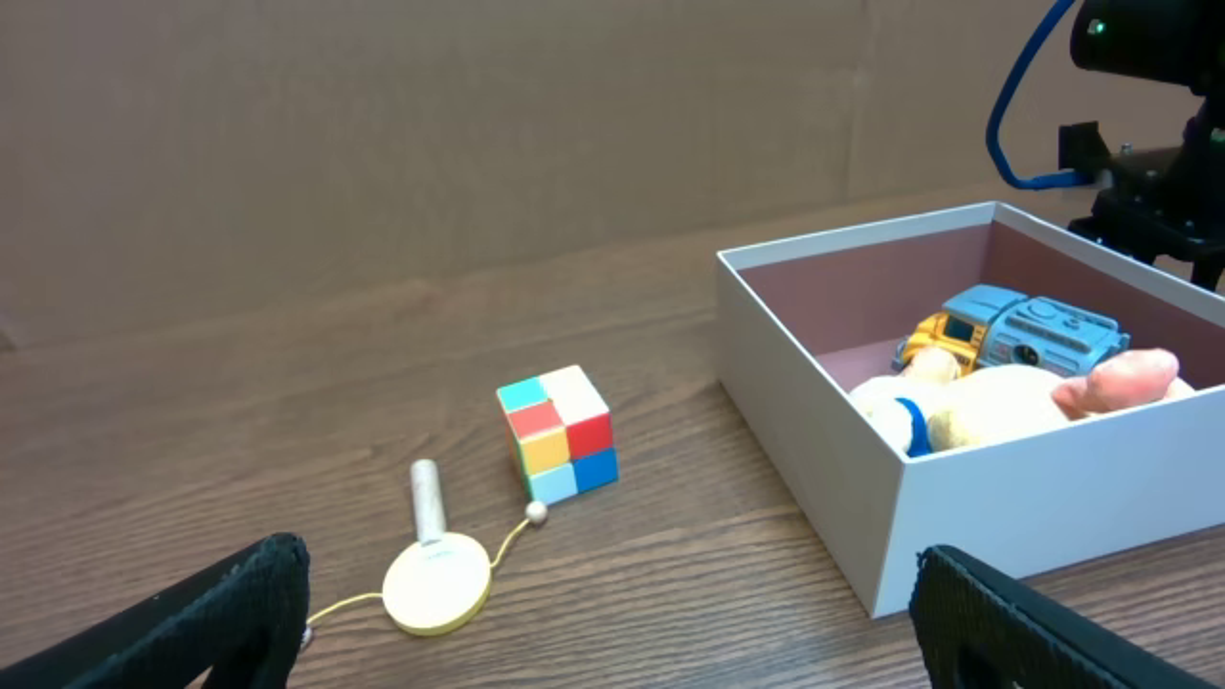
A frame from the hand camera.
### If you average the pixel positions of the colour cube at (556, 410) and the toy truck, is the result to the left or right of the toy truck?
left

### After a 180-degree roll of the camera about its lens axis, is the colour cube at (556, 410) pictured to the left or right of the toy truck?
right

